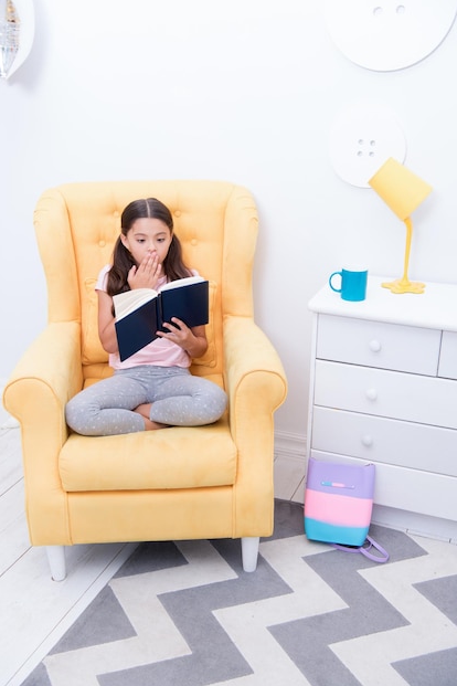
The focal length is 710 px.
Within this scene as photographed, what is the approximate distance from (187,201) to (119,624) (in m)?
1.21

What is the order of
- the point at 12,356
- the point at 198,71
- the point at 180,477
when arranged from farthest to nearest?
the point at 12,356 → the point at 198,71 → the point at 180,477

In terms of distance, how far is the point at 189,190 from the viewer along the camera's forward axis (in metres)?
2.19

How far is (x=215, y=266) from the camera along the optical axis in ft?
7.25

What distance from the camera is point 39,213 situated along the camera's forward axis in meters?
2.12

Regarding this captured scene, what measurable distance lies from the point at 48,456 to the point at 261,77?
4.23ft

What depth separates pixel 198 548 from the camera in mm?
2009

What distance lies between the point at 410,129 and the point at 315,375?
76 cm

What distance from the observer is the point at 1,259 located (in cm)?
276

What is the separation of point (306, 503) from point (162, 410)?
50 cm

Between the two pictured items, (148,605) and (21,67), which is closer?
(148,605)

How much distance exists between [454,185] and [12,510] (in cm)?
163

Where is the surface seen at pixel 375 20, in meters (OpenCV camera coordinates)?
(0.41, -0.90, 1.99)

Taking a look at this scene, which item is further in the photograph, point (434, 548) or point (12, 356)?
point (12, 356)

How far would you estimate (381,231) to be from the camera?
2182 mm

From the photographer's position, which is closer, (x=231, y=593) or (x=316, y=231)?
(x=231, y=593)

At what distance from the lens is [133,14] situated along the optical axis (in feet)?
7.42

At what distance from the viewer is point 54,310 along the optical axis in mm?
2164

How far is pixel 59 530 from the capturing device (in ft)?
5.86

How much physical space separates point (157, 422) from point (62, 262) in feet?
1.98

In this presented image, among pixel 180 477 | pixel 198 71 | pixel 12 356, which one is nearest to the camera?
pixel 180 477

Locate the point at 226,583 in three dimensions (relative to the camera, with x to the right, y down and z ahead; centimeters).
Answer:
(0, 63, 186)

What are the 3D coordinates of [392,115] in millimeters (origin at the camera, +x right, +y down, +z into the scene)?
(472, -654, 2054)
